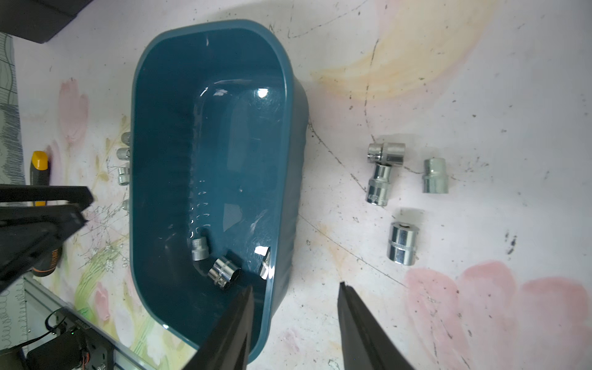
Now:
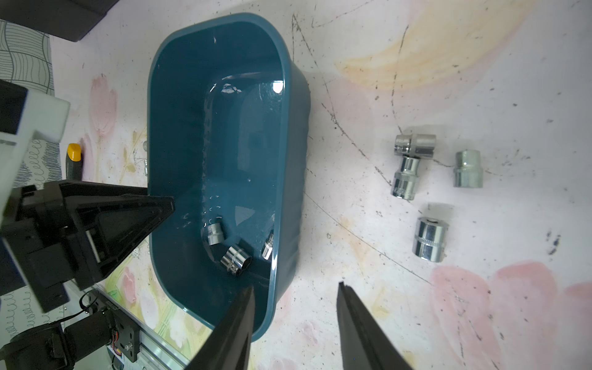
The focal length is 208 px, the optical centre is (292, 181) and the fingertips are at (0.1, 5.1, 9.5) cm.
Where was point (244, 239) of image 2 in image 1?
[232, 250]
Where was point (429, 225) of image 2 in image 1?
[401, 230]
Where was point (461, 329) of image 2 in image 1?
[434, 329]
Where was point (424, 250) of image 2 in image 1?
[397, 254]
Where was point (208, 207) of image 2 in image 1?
[195, 215]
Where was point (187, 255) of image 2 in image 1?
[172, 266]
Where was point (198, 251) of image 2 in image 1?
[184, 263]
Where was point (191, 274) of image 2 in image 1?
[176, 287]
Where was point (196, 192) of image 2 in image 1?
[182, 200]
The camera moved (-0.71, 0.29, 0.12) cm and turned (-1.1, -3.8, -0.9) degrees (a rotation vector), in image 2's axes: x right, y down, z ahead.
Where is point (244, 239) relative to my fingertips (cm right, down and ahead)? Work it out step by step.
Same point in image 1: (232, 250)
Lens distortion: small
With the camera's turn undone = (232, 250) rotated by (1.1, 3.8, 0.9) degrees = (246, 244)
Shift in y = 244 - 239 = 5 px, too small to triangulate
Depth ≈ 24.5 cm
Right of the camera ≈ -5.8 cm
Down from the camera ≈ 6.4 cm
From the fingertips = (right, down, depth) - fingertips = (-5.8, 6.4, 24.5) - (0.1, 5.1, 9.5) = (-5.9, 1.3, 15.0) cm
Between the fingers? no
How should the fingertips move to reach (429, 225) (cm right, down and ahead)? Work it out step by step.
Same point in image 1: (401, 230)
Lens distortion: small
With the camera's turn undone = (401, 230) rotated by (1.1, 3.8, 0.9) degrees = (418, 229)
Shift in x = 418 - 429 = -11 px
Pixels from centre = 418 - 292 = 126 px
Depth = (focal length × move right - pixels from centre × move ahead) / shift = (208 × (-0.71) - 126 × 0.12) / (-11) = (-147.68 - 15.12) / (-11) = -162.8 / (-11) = 14.8 cm
Right of the camera ≈ 9.8 cm
Down from the camera ≈ 2.9 cm
From the fingertips = (right, down, depth) - fingertips = (9.8, 2.9, 14.8) - (0.1, 5.1, 9.5) = (9.7, -2.2, 5.3) cm
Between the fingers? no
